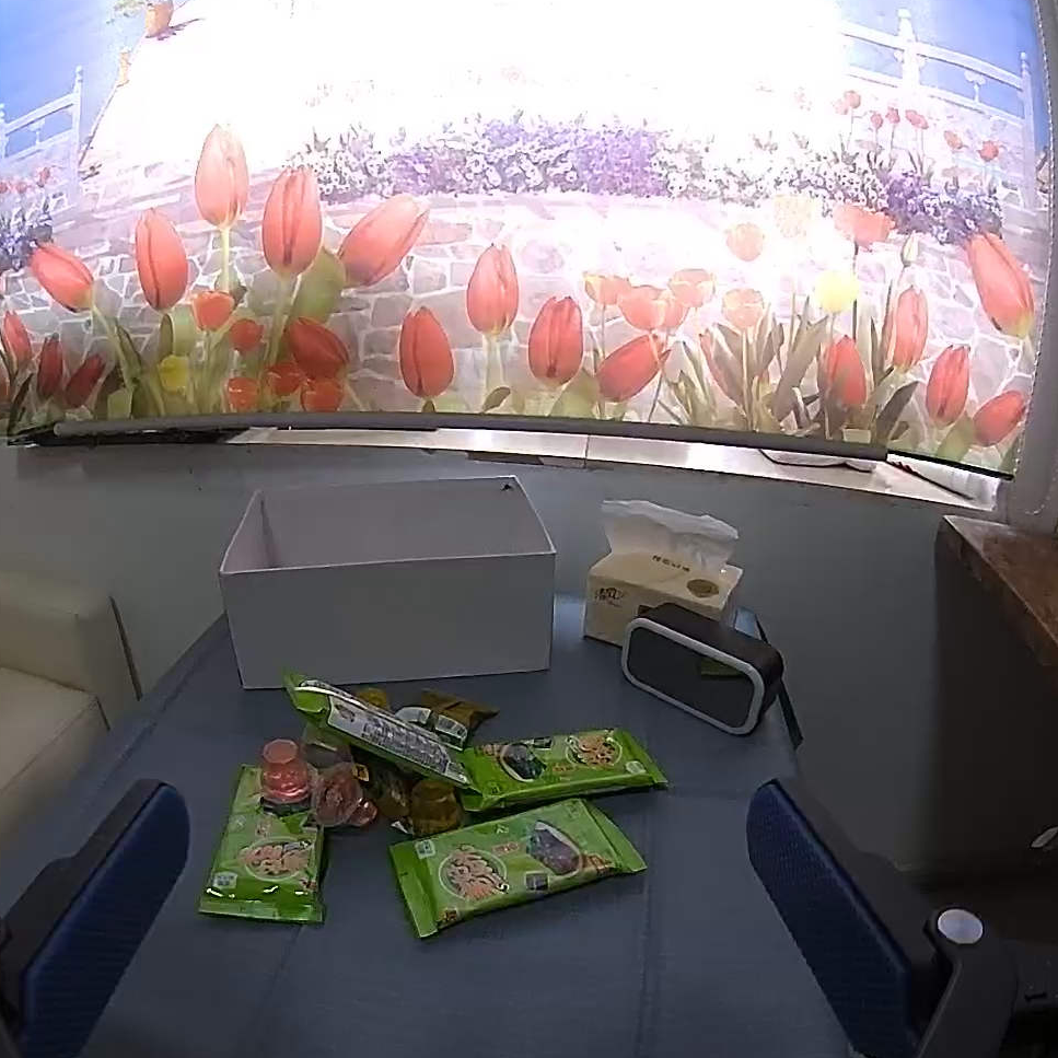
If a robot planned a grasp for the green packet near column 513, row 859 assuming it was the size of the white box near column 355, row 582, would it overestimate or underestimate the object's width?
overestimate
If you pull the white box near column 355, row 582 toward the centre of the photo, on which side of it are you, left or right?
right
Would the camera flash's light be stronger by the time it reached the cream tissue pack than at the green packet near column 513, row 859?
no
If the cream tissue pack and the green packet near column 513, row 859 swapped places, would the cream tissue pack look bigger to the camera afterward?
yes
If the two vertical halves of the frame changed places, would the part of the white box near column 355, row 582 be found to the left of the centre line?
no
